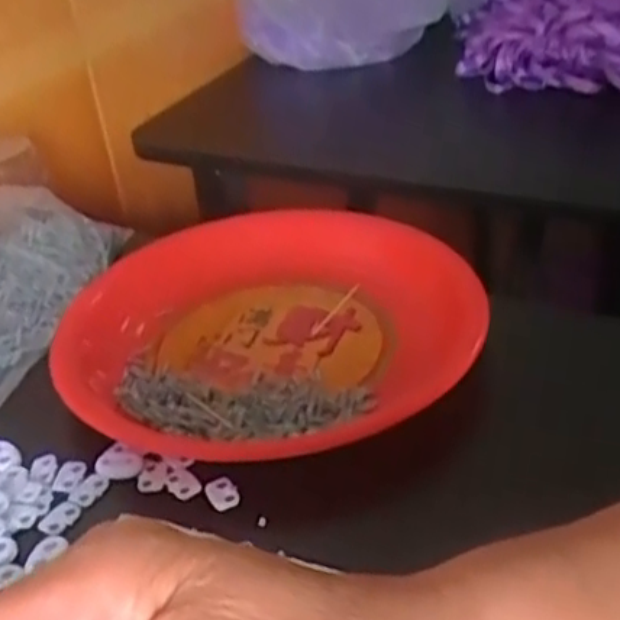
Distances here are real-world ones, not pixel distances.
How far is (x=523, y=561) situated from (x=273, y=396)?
0.770 ft

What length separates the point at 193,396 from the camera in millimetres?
470

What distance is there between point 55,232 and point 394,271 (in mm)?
210

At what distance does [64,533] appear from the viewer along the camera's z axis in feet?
1.34

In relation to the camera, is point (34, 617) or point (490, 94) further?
point (490, 94)

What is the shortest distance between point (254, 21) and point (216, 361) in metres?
0.46

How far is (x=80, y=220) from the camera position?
23.04 inches

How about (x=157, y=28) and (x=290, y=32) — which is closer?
(x=290, y=32)

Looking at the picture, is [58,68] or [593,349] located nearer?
[593,349]

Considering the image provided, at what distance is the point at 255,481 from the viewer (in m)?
0.41

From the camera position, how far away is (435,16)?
87.0 cm

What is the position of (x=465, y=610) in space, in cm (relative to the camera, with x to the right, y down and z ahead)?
(3.9, 7.6, 22.5)

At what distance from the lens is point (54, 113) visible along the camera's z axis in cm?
74.2

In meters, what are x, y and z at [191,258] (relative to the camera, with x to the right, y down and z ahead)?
(-0.075, -0.033, 0.582)

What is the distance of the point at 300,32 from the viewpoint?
2.715 ft

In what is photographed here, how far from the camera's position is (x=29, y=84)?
28.28 inches

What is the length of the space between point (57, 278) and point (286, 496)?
220 millimetres

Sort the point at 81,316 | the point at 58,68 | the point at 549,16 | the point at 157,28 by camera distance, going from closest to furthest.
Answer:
the point at 81,316, the point at 58,68, the point at 549,16, the point at 157,28

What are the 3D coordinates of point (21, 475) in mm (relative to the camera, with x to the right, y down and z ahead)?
(-136, 78, 437)

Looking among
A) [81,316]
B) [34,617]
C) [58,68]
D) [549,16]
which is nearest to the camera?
[34,617]

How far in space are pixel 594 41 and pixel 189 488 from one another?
1.796 feet

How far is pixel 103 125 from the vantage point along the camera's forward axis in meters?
0.77

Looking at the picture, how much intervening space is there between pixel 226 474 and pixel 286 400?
6.0cm
